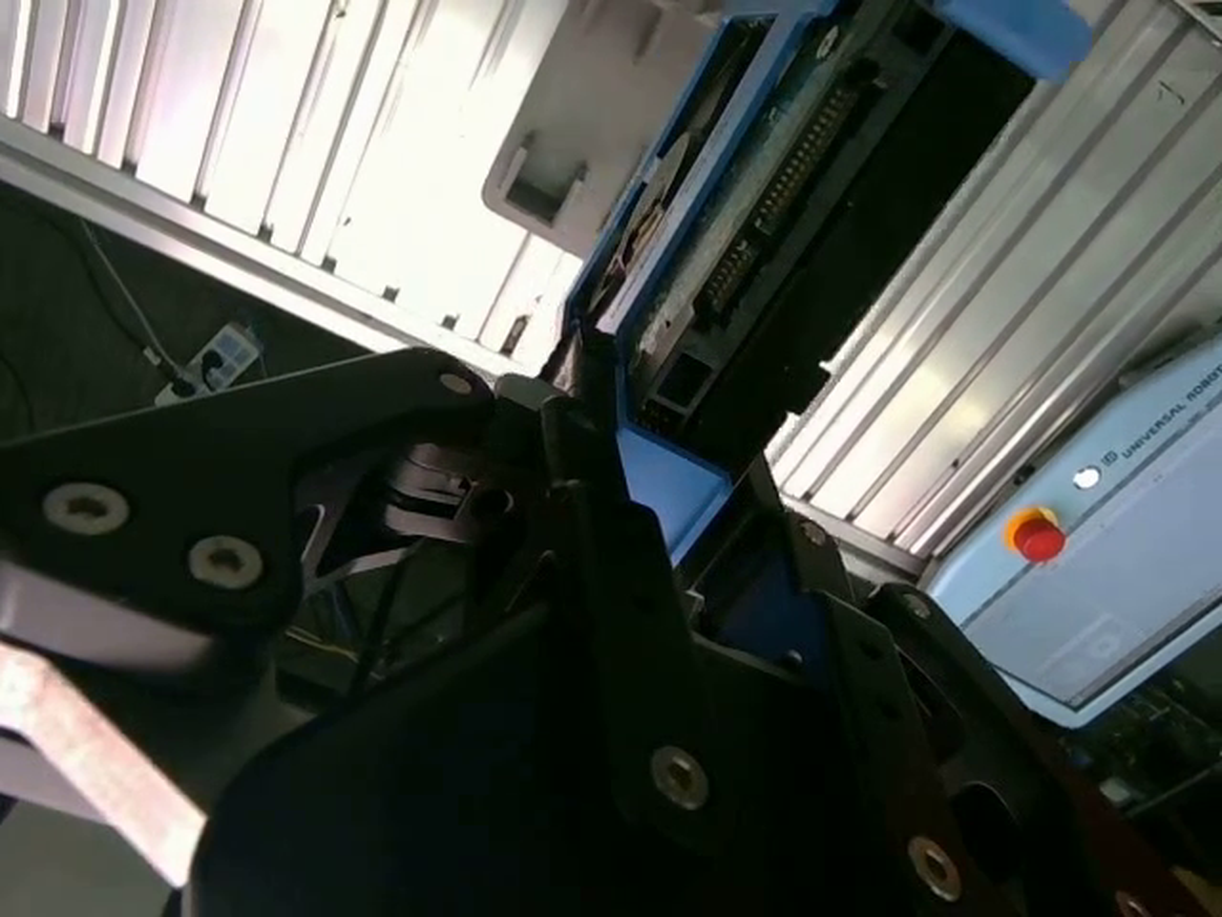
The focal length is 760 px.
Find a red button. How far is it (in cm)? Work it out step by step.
Location: (1037, 539)
Endpoints: (1023, 524), (1055, 556)
Apparent span = √((1055 - 1023)² + (556 - 524)²) = 45 px
Physical span ≈ 3.0 cm
Depth = focal length × physical span / apparent span = 760 × 3.0 / 45 = 50.7 cm
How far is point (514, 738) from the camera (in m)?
0.071
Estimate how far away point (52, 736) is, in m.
0.067
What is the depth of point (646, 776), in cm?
6.5
